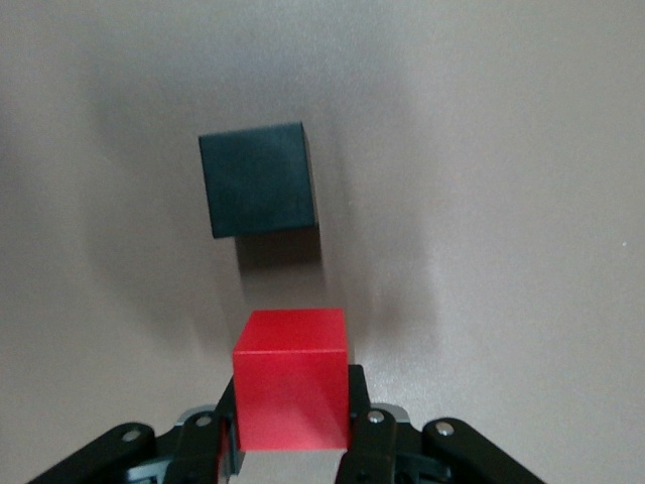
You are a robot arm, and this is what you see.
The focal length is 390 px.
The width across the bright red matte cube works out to 3.6cm.
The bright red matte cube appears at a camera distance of 12.3cm.
